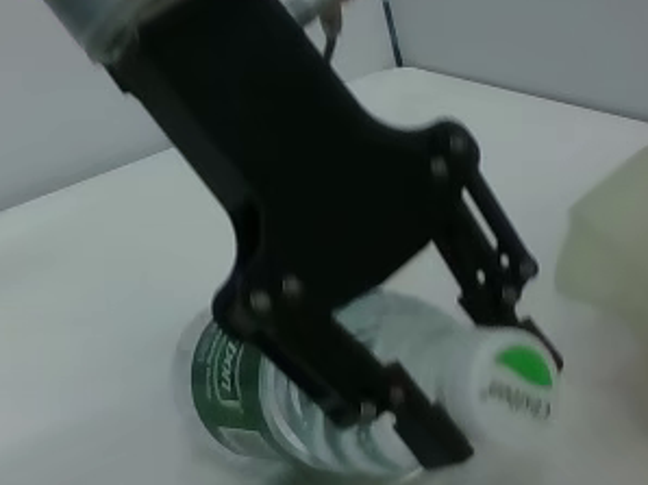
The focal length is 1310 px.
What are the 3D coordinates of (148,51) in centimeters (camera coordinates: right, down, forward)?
(-4.6, -5.0, 34.3)

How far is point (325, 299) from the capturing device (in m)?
0.351

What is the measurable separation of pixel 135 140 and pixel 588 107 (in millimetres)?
310

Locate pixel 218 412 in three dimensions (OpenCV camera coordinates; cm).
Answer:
(-3.7, 6.0, 46.5)

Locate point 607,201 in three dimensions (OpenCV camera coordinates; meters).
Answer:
(0.109, -0.016, 0.510)

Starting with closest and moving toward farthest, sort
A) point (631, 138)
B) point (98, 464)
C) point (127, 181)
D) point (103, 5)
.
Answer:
point (103, 5)
point (98, 464)
point (631, 138)
point (127, 181)

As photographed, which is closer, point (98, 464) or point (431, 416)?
point (431, 416)

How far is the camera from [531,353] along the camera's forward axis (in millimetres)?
373

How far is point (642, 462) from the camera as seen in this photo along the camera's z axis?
1.437 feet

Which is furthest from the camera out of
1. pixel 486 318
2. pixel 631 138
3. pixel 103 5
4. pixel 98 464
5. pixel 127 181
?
pixel 127 181

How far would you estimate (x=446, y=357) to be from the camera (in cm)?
37.2

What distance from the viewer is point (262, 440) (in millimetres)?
446

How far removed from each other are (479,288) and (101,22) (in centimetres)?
13.8

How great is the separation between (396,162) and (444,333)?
0.184 ft

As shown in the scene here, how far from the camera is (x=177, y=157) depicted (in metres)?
0.885

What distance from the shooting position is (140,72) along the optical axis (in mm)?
348

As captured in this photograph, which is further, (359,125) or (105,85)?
(105,85)

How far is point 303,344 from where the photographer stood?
0.352 metres

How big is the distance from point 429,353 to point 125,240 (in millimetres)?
406

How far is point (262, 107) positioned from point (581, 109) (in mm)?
467

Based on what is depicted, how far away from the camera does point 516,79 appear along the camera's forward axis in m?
0.839

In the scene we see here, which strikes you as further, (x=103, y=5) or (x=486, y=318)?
(x=486, y=318)

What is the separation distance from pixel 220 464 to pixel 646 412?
15.8 centimetres
